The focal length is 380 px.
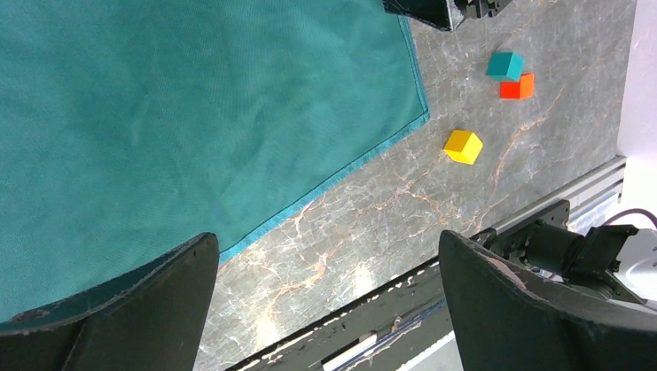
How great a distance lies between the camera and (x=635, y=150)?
26.23 inches

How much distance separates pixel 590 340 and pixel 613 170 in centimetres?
76.3

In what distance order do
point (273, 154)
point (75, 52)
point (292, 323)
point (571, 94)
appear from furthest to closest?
point (571, 94) → point (292, 323) → point (273, 154) → point (75, 52)

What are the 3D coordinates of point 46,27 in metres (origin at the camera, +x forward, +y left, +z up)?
(0.211, 0.155, 0.087)

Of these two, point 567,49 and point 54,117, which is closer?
point 54,117

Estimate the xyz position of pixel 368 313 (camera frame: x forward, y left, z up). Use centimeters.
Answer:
(40.5, -4.2, -13.6)

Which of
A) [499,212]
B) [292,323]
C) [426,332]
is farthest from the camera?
[499,212]

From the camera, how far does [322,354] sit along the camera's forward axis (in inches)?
15.06

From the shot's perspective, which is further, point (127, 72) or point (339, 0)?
point (339, 0)

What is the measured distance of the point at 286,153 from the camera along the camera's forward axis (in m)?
0.309

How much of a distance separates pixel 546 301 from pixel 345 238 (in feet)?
0.945

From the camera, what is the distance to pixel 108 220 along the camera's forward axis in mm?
249

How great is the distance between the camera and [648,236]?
1.319ft

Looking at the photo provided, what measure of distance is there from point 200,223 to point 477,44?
330 mm

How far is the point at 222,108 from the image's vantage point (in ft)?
0.897

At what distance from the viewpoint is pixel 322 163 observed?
33.0 centimetres

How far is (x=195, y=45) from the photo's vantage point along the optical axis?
0.835ft

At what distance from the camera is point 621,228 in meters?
0.438

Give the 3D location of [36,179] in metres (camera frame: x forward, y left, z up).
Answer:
(0.224, 0.171, 0.004)

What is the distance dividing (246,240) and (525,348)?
248mm

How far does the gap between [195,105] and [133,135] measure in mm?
44

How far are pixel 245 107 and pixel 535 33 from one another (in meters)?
0.374

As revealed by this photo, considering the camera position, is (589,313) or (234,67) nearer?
(589,313)
